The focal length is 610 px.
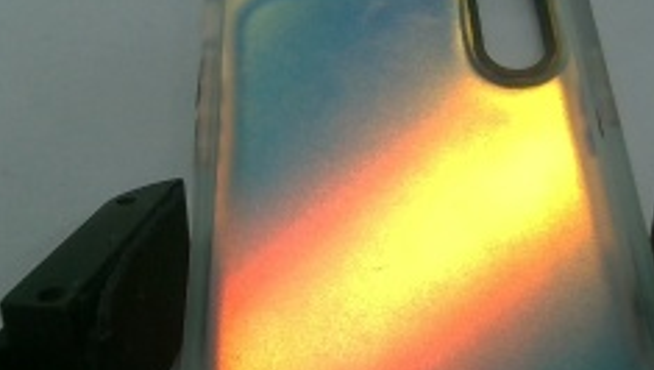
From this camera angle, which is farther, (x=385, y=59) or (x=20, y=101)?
(x=20, y=101)

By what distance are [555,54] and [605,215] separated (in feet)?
0.097

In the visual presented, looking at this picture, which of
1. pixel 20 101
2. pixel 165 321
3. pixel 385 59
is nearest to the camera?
pixel 165 321

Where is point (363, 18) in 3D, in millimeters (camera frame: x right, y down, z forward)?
(6, -29, 106)

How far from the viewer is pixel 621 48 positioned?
0.403ft

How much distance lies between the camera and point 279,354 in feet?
0.259

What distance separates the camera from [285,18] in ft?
0.352

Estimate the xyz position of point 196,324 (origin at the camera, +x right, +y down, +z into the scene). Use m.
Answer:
(-0.018, 0.019, 0.082)

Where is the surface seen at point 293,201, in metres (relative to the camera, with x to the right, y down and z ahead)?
(-0.005, 0.003, 0.090)

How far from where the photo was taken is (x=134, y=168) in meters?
0.117

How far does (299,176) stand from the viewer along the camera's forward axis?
9.2 centimetres

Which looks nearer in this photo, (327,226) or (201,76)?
(327,226)

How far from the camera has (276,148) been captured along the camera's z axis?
0.095m

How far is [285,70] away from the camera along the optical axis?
102 millimetres

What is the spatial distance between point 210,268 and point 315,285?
0.015 meters

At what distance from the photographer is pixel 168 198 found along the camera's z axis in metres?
0.085

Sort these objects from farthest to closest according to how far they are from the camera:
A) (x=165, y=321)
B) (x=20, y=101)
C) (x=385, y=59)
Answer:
(x=20, y=101)
(x=385, y=59)
(x=165, y=321)

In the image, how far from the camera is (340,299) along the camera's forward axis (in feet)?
0.271

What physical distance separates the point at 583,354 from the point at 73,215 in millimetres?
90

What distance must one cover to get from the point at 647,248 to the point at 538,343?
22 mm

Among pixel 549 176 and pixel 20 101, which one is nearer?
pixel 549 176

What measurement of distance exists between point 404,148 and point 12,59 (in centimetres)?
8.8
